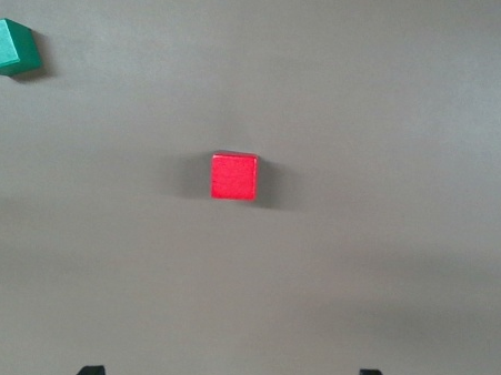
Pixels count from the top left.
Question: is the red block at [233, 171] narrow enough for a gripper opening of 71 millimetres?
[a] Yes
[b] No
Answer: a

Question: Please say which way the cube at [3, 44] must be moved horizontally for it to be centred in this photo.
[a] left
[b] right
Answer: b

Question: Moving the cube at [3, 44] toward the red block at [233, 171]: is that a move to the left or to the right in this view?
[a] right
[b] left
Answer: a

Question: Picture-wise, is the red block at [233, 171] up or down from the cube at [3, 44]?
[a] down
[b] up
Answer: a

